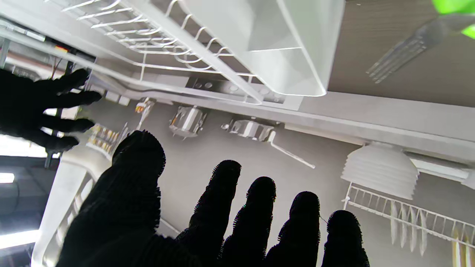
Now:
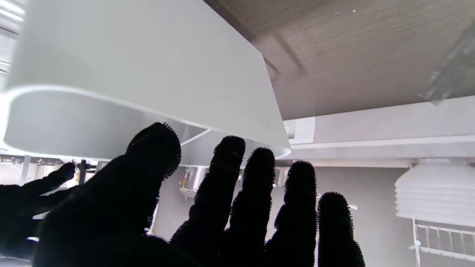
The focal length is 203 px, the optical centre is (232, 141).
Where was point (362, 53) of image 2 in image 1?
[357, 41]
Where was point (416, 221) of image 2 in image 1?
[352, 183]
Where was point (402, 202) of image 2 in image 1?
[348, 169]
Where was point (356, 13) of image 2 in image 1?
[360, 7]
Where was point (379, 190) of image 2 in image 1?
[335, 157]
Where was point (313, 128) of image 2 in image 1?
[301, 99]
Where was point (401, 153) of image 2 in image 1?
[361, 134]
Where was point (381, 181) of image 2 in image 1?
[338, 151]
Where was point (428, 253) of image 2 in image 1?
[352, 206]
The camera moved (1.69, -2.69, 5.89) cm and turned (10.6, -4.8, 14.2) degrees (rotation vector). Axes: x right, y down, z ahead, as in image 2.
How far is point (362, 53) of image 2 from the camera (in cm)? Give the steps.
Match in image 1: (357, 41)
Lens distortion: small
Corrected for the turn = (357, 41) rotated by (-10.6, 4.8, -14.2) degrees = (346, 52)
Disparity in x = 346 - 362 = -16 px
Pixels from centre = 346 - 232 = 114 px
Depth = (focal length · move right - pixels from centre · move ahead) / disparity = (203 · 1.69 - 114 · 5.89) / (-16) = (343.07 - 671.46) / (-16) = -328.39 / (-16) = 20.5 cm
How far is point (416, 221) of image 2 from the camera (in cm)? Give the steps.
Match in image 1: (352, 183)
Lens distortion: small
Corrected for the turn = (352, 183) rotated by (-10.6, 4.8, -14.2) degrees = (395, 190)
Disparity in y = 190 - 221 = -31 px
Pixels from centre = 190 - 141 = 49 px
Depth = (focal length · move down - pixels from centre · move ahead) / disparity = (203 · (-2.69) - 49 · 5.89) / (-31) = (-546.07 - 288.61) / (-31) = -834.68 / (-31) = 26.9 cm
